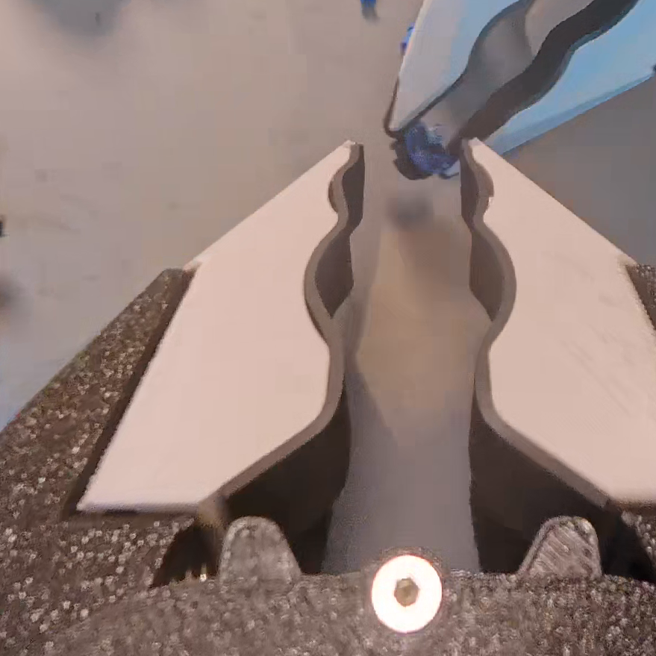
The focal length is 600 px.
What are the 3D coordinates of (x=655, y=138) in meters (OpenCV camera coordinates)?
(0.137, -0.079, 0.222)

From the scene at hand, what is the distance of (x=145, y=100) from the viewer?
0.156 m

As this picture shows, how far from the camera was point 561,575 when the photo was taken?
0.059m

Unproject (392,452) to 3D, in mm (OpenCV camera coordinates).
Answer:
(19, 31, 169)

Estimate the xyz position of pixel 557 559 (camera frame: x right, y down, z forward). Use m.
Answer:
(0.023, 0.022, 0.060)

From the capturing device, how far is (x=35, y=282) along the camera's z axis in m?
0.145

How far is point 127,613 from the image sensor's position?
2.36 inches

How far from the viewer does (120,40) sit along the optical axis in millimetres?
155

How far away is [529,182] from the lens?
0.109 metres

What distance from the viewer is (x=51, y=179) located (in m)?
0.148

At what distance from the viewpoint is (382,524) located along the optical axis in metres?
0.167

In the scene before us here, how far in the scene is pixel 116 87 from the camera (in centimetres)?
15.4
